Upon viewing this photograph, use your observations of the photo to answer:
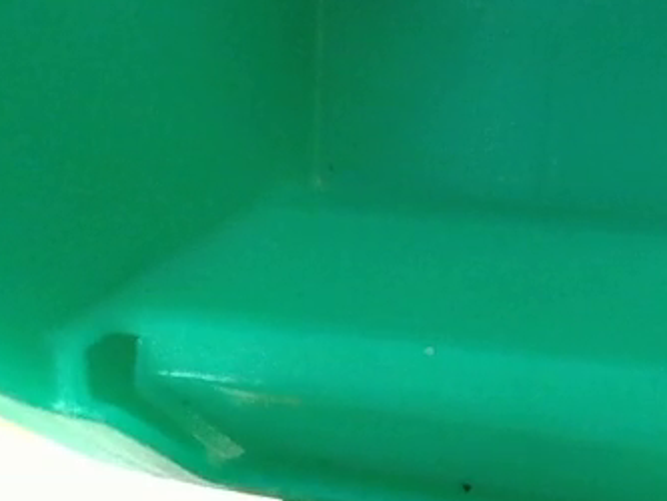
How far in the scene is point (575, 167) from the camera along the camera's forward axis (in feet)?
0.280

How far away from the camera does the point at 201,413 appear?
0.208 feet

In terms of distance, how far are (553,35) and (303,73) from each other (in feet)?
0.091

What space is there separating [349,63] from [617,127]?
3.1 centimetres

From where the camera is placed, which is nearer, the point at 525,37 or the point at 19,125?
the point at 19,125

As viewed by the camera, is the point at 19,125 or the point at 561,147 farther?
the point at 561,147

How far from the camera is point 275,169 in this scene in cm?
8.6

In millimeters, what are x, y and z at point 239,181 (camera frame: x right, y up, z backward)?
(-9, 7, -80)

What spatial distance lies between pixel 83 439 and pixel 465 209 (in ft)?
0.150

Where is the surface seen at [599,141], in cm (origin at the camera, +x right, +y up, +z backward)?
(2.9, 1.2, -8.4)

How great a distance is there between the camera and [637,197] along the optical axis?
0.083 meters

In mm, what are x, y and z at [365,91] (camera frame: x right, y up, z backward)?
(4, 18, -93)

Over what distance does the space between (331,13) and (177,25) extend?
1.12 inches

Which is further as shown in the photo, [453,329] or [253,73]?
[253,73]

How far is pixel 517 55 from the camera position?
0.281 feet

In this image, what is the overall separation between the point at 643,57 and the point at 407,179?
0.096 ft

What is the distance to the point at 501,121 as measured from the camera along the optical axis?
8.8cm

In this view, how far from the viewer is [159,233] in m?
0.068

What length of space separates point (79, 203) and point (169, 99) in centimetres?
1.4

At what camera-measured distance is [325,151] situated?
0.312 feet

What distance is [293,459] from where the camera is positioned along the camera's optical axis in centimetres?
6.5
